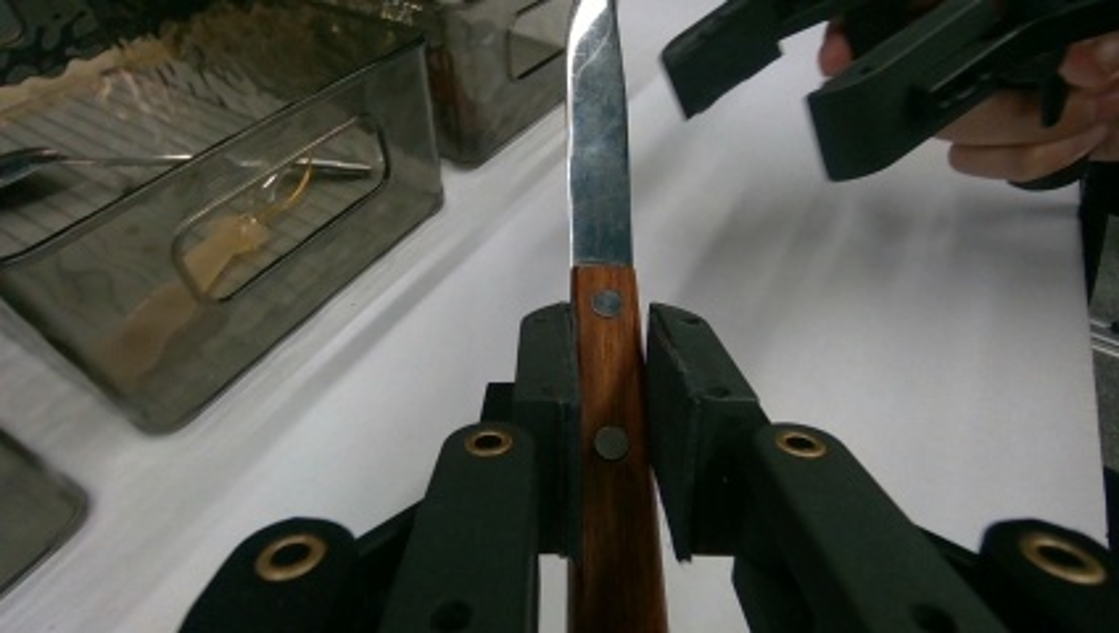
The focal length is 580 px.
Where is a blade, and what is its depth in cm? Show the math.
Location: (595, 133)
Edges: (568, 134), (626, 132)
Size in the image = √((626 - 568)² + (134 - 132)²) = 58 px
Physical size ≈ 1.2 cm
Distance from the camera = focal length · physical size / size in the image = 580 · 1.2 / 58 = 12.0 cm
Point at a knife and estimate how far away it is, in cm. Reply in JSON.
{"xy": [616, 581], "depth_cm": 7.9}
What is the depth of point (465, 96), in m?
0.255
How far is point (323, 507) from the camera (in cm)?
17.0
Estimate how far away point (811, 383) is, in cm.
20.7
